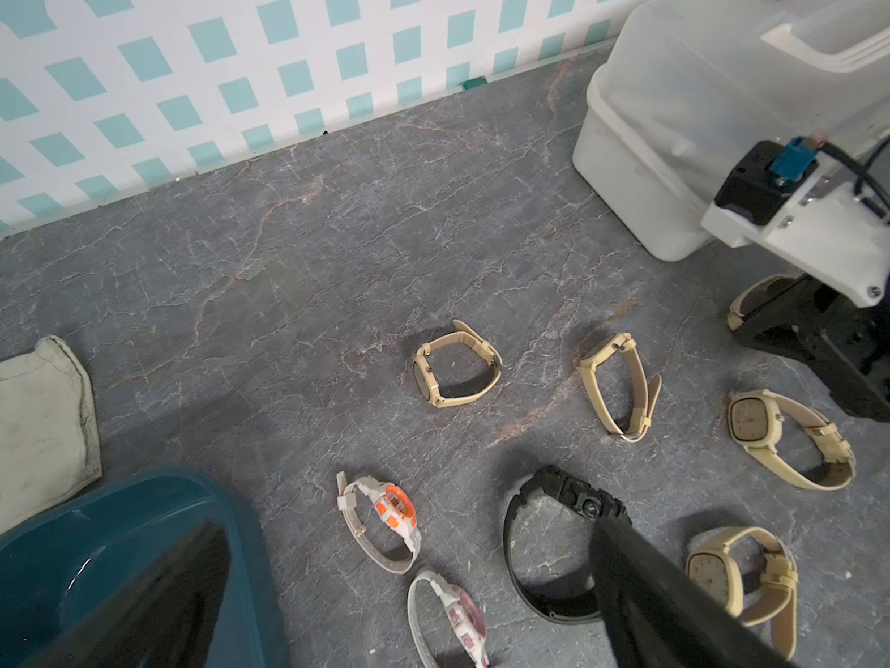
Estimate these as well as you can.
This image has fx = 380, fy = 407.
If the camera were pointing due north, would the tan watch at column 621, row 343 be west or east of the beige watch at column 466, row 336?
[1] east
[2] west
Answer: 1
Is it false that the tan watch at column 621, row 343 sits right of the photo's centre?
[1] no
[2] yes
Answer: 1
